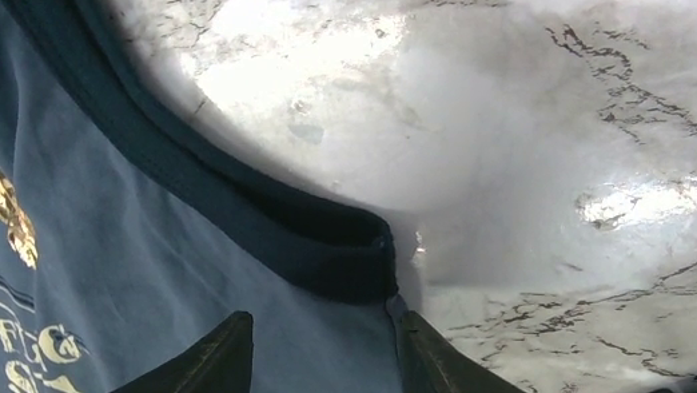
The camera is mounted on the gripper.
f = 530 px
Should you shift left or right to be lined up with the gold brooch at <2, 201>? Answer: Left, judging by the image.
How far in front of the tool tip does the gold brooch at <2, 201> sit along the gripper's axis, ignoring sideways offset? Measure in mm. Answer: Looks like 61 mm.
